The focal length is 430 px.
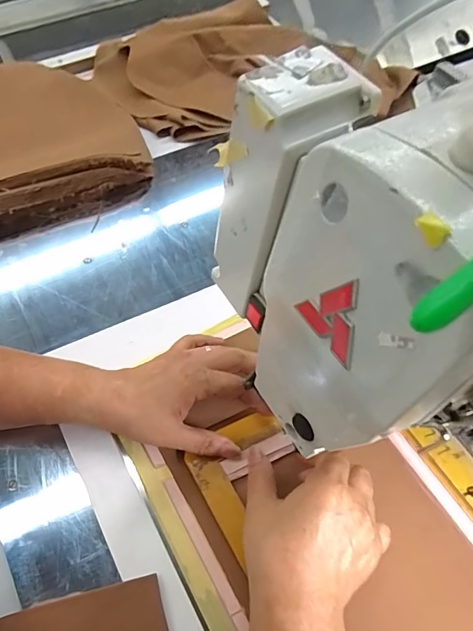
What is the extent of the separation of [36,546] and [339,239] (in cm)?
29.9

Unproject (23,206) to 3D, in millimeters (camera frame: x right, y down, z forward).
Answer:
(-245, -118, 477)

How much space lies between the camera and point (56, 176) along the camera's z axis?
487 mm

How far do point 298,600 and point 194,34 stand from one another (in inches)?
30.04

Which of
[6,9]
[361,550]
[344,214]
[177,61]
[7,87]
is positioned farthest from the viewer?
[6,9]

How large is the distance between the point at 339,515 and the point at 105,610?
0.578 ft

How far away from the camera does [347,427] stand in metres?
0.217

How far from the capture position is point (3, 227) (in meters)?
0.479

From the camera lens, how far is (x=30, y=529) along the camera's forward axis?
0.288 m

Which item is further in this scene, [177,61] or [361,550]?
[177,61]

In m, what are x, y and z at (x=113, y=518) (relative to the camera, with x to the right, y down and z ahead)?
(-0.096, 0.163, 0.301)

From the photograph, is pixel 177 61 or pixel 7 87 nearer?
pixel 7 87

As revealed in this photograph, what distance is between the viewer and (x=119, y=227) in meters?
0.554

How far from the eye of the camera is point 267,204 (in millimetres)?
226

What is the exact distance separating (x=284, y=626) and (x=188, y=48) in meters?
0.766

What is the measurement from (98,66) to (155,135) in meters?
0.165

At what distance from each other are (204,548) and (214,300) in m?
0.242

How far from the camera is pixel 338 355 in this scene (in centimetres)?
19.7

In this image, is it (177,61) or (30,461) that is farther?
(177,61)

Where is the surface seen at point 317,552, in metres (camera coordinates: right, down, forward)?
(0.049, 0.147, 0.252)

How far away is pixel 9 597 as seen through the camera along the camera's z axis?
0.275 m

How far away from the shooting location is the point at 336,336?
195 millimetres

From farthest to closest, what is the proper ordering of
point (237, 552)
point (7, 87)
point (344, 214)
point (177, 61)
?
point (177, 61), point (7, 87), point (237, 552), point (344, 214)
